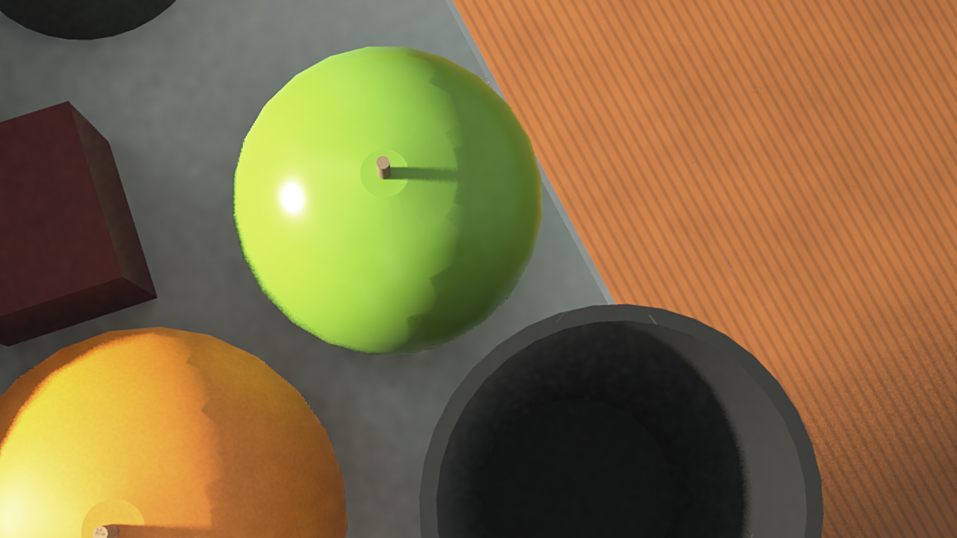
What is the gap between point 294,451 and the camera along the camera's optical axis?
27.1cm

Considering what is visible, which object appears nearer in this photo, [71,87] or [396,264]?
[396,264]

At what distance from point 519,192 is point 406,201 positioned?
2.6cm

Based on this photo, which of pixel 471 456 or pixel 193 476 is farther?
pixel 471 456

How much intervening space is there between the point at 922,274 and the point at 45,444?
105.4cm

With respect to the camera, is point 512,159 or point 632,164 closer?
point 512,159

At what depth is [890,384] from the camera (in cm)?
119.5

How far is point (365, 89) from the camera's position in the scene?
28.1 cm

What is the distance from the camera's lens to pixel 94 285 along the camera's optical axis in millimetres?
292

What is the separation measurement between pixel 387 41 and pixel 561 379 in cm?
9.6

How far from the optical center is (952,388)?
3.925 ft

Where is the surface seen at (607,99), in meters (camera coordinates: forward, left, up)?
(1.219, -0.110, 0.145)

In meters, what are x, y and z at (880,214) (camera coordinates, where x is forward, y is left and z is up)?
(1.214, -0.342, 0.046)

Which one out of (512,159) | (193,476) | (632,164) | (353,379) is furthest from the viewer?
(632,164)

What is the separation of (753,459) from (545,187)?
0.303 feet

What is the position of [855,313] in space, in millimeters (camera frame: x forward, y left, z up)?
(1202, -318, -37)

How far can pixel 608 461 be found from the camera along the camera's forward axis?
0.325 metres

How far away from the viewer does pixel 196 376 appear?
26.9cm

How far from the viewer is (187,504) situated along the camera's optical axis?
0.837 ft

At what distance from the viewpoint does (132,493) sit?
0.254m

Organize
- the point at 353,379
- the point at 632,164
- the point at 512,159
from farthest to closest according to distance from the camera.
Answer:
1. the point at 632,164
2. the point at 353,379
3. the point at 512,159

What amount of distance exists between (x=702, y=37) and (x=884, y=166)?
0.626ft

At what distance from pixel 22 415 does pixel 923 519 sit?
1.038 metres
